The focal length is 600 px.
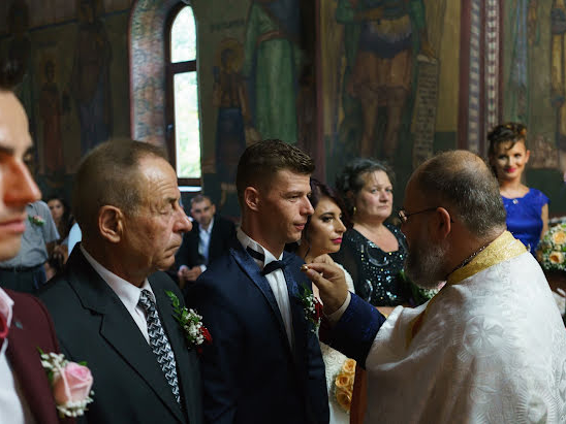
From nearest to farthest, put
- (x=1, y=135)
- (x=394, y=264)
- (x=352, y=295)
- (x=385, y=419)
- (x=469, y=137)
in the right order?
(x=1, y=135) < (x=385, y=419) < (x=352, y=295) < (x=394, y=264) < (x=469, y=137)

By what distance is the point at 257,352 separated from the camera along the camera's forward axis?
2.44 meters

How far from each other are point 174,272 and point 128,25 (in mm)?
6822

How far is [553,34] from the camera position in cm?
777

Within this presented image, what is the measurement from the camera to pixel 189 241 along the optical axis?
8.09 metres

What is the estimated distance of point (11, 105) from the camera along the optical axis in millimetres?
1205

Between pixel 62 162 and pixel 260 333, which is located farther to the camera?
pixel 62 162

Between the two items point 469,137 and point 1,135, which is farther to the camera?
point 469,137

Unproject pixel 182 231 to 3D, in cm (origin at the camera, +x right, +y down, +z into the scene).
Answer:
(-36, 7, 214)

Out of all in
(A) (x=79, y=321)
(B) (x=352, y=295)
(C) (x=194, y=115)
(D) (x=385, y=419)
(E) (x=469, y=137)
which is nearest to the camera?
(A) (x=79, y=321)

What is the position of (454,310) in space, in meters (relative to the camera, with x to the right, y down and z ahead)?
(0.67, 0.38, 2.33)

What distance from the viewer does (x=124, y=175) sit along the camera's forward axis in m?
2.01

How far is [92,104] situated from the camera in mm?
13441

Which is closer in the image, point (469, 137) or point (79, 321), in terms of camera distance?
point (79, 321)

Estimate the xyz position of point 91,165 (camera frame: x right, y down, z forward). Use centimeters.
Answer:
(-66, -16, 204)

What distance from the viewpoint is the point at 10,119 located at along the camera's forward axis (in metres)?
1.19

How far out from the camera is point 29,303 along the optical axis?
1467 millimetres

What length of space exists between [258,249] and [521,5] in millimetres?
6883

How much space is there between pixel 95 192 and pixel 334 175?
7457mm

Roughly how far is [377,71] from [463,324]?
6.97 metres

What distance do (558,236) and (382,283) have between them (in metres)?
1.23

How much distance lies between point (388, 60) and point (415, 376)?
22.6 ft

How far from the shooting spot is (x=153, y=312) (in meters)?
2.11
